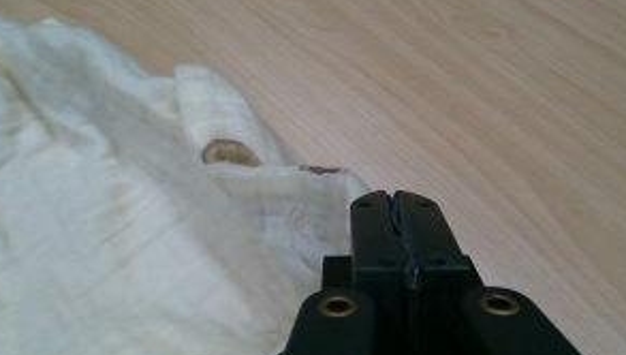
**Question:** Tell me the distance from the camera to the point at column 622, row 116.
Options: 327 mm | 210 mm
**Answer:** 210 mm

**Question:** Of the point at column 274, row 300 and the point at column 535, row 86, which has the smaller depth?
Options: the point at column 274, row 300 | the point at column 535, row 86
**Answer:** the point at column 274, row 300

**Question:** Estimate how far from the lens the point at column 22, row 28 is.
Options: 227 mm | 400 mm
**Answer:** 227 mm

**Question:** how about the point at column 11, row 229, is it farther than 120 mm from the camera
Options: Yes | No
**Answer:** Yes

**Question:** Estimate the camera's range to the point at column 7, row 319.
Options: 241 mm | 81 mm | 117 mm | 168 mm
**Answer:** 168 mm

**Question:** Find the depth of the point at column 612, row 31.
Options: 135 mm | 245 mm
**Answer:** 245 mm

